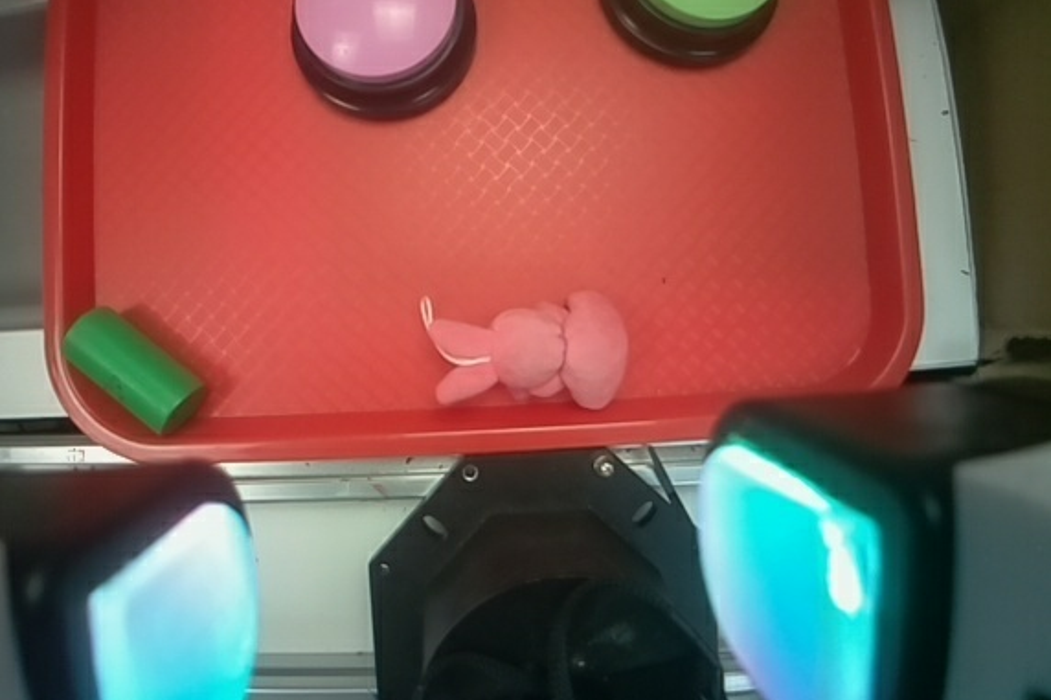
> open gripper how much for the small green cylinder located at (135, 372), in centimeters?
3.0 centimeters.
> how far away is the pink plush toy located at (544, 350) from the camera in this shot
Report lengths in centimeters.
24.9 centimeters.
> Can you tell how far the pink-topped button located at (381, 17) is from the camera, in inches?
9.9 inches.
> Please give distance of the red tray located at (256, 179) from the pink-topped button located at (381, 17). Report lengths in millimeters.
97 millimeters.
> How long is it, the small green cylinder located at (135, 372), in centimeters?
6.6 centimeters.
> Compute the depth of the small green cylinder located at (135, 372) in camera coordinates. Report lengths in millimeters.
257 millimeters.
